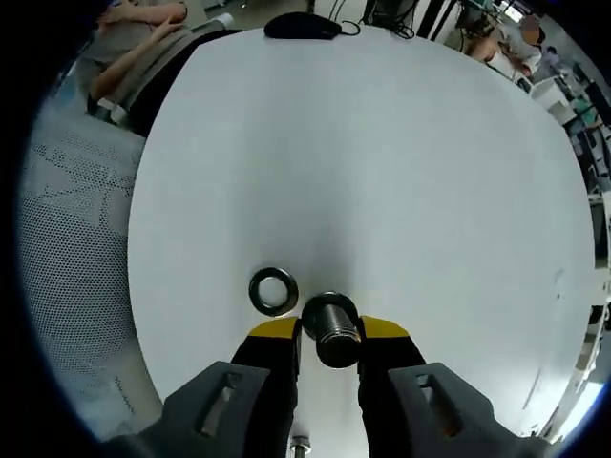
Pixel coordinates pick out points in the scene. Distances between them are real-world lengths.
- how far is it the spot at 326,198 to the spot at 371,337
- Best guess: 0.104 metres.
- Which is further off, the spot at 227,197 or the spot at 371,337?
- The spot at 227,197 is the farther one.
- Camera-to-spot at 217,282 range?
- It's roughly 0.140 metres from the lens.
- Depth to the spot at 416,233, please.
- Estimated at 0.151 metres.
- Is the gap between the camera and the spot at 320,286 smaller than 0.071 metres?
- No
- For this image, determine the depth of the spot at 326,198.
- Its depth is about 0.153 metres.
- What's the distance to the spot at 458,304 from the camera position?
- I'd say 0.143 metres.
